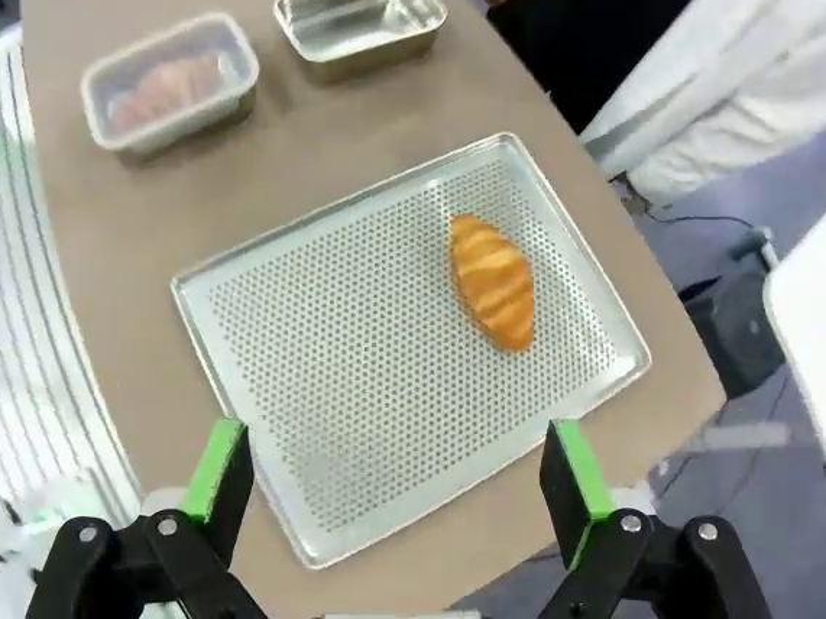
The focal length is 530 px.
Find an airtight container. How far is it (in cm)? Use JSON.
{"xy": [171, 129], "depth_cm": 48.9}
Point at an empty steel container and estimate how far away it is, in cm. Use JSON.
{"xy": [362, 15], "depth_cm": 61.6}
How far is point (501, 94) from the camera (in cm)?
60.4
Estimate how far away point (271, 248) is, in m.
0.513
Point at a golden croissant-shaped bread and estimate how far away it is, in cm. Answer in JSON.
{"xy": [492, 281], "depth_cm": 48.2}
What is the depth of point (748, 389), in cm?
105.2
